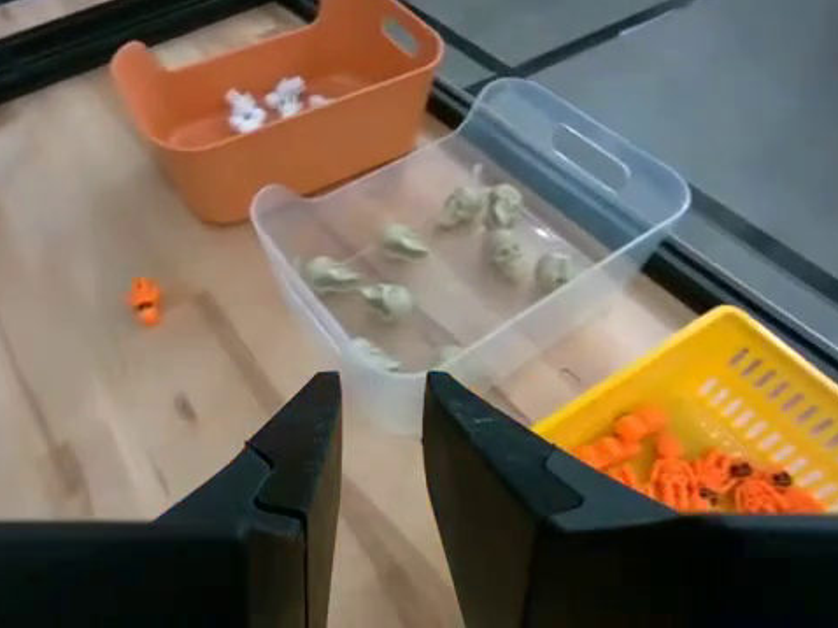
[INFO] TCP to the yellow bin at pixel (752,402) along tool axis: 6 inches
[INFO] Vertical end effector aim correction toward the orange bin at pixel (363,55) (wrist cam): up
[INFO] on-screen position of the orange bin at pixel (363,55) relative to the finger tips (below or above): above
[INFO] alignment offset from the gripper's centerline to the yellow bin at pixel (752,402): 7 inches to the right, 3 inches down
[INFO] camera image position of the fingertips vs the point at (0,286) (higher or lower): lower
